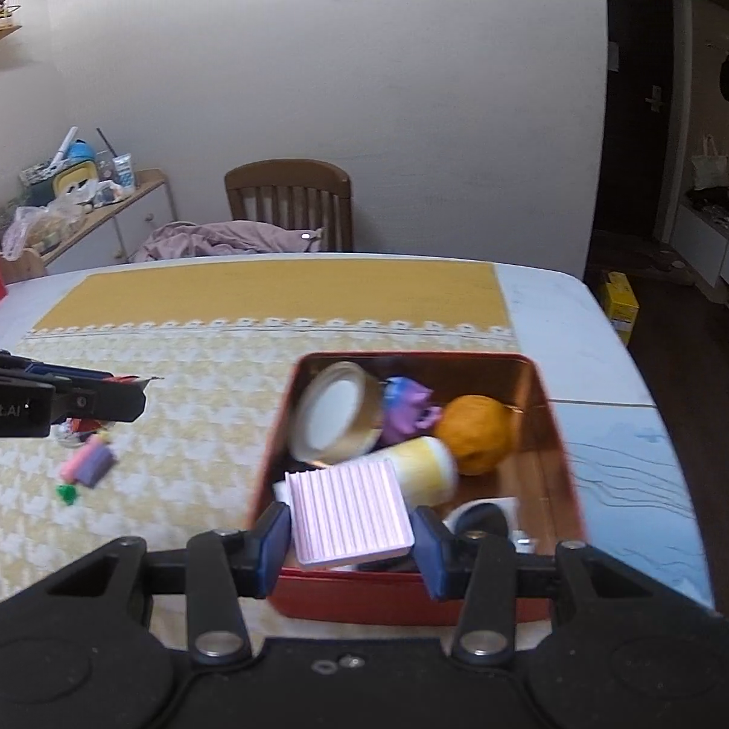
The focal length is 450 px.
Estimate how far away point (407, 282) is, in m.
0.539
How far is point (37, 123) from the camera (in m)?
0.883
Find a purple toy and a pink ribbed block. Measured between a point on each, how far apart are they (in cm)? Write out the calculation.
Purple toy: at (408, 413), depth ≈ 30.6 cm
Pink ribbed block: at (350, 516), depth ≈ 14.7 cm
Difference across the image ≈ 5.1 cm
Depth difference = 30.6 − 14.7 = 15.9 cm
Distance = √(difference across the image² + depth difference²) = √(5.1² + 15.9²) = 16.7 cm
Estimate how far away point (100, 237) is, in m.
0.916
